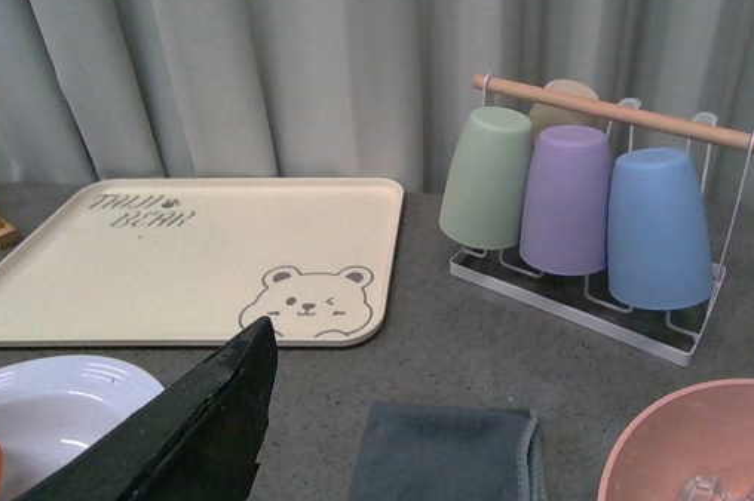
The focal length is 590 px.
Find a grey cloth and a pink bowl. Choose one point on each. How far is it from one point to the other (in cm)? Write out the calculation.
Grey cloth: pixel (447, 478), depth ~ 37.4 cm
Pink bowl: pixel (717, 429), depth ~ 33.3 cm
Offset across the image ~ 16.1 cm
Depth offset = 37.4 - 33.3 = 4.1 cm
Total distance = sqrt(offset across the image**2 + depth offset**2) = sqrt(16.1**2 + 4.1**2) = 16.6 cm
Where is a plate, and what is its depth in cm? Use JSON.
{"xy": [51, 406], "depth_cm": 41.7}
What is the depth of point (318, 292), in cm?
54.6
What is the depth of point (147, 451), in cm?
6.8
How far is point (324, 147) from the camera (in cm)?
69.5
